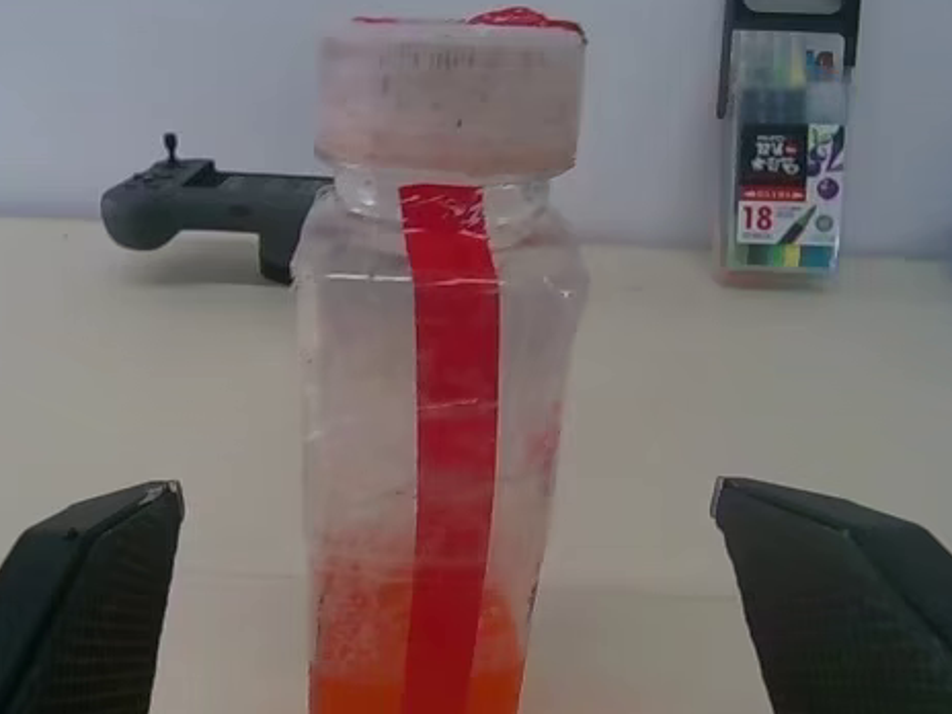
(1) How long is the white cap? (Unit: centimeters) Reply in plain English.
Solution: About 3.6 centimetres.
